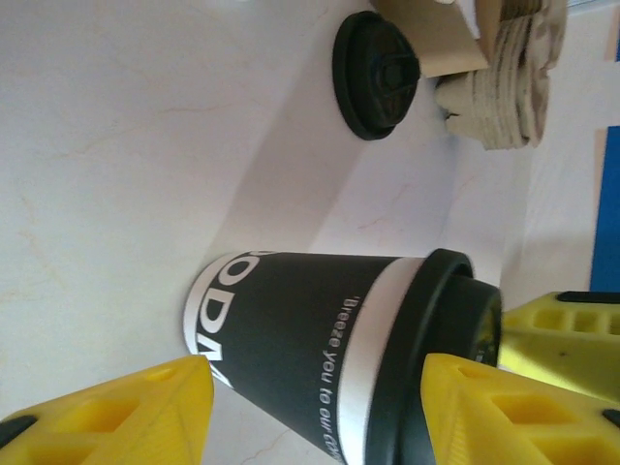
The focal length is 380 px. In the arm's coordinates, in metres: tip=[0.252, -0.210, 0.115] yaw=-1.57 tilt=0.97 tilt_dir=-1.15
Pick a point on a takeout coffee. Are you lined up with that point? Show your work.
Takeout coffee: pixel (281, 320)
Spot straight below the gripper: (120, 304)
Error right in the picture ≈ 0.024 m
Error up in the picture ≈ 0.000 m
Picture right, in the arm's axes = (cos(yaw), sin(yaw)) = (cos(-1.57), sin(-1.57)) = (0.001, -1.000)
Picture up, in the arm's axes = (-sin(yaw), cos(yaw)) = (1.000, 0.001)
Move = error right * picture right + error up * picture up = 0.024 * (0.001, -1.000) + 0.000 * (1.000, 0.001) = (0.000, -0.024) m
Goal = tip + move = (0.252, -0.210) + (0.000, -0.024) = (0.252, -0.234) m
Length of the move = sqrt(0.000^2 + (-0.024)^2) = 0.024 m
Lined up (within 0.02 m)? 0.024 >= 0.02, so no
